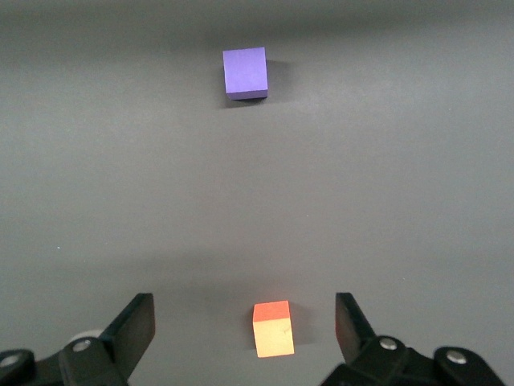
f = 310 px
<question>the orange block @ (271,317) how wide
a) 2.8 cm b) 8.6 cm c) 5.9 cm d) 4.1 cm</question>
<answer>c</answer>
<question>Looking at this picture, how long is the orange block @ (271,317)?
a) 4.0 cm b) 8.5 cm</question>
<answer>b</answer>
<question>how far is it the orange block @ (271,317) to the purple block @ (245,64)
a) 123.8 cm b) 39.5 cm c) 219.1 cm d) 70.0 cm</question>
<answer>b</answer>
